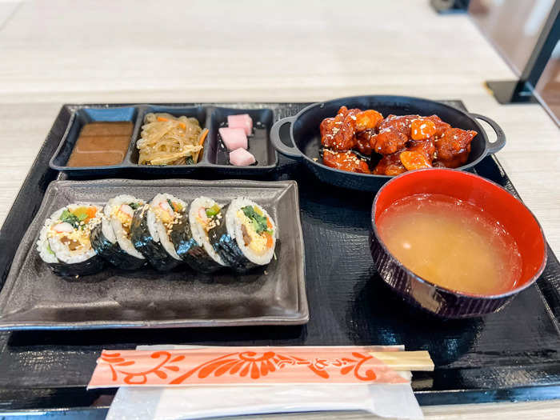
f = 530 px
open gripper how much for the japchae noodles at (170, 140) in mm?
Somewhere near 59 millimetres.
Whats the length of the cast iron pan at (386, 106)
Measure in mm.
Estimated 188 millimetres.
Work out how far the japchae noodles at (170, 140) is from the camera's viewpoint. Measure in mm.
Somewhere near 448 millimetres.
Please, the length of the rectangular black plate at (137, 117) in mm?
Approximately 191 millimetres.
What is the longest measurement of the orange patterned chopstick sleeve at (242, 366) in mm?
Best guess, 182 millimetres.
